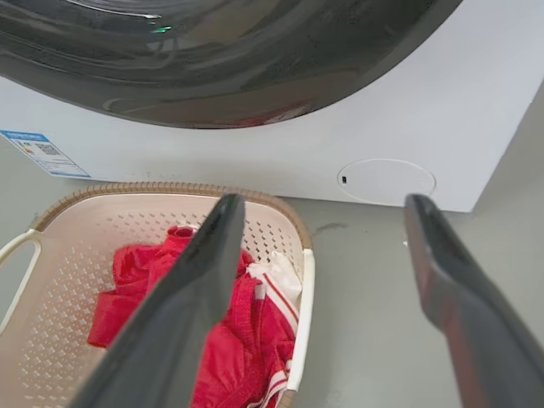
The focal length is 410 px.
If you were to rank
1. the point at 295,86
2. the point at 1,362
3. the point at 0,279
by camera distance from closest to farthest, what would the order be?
1. the point at 295,86
2. the point at 1,362
3. the point at 0,279

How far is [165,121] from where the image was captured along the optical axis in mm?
376

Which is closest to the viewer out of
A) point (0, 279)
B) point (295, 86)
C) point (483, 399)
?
point (483, 399)

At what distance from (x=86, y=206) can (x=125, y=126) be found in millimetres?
100

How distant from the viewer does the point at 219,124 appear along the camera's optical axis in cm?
36.0

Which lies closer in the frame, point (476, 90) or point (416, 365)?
point (476, 90)

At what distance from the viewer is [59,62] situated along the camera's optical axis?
347 mm

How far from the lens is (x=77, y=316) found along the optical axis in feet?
1.666

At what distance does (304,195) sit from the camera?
1.756 feet

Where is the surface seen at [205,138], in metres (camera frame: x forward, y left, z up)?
(0.460, 0.074, 0.074)

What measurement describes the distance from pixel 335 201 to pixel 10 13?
380 mm

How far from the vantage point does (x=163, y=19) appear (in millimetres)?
301

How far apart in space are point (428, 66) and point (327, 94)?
0.280 ft

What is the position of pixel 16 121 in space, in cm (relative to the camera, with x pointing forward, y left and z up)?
(52.3, 31.2, 10.2)

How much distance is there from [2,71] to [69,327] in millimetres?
287

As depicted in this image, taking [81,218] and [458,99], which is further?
[81,218]

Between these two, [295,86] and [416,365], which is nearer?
[295,86]

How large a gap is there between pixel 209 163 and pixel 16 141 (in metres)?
0.272

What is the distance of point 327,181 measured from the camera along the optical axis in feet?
1.610

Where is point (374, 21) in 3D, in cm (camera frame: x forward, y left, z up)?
(23.0, -6.0, 10.8)

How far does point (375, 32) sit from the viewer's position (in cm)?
23.5

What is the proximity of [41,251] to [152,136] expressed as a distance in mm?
169

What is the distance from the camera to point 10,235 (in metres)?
0.659
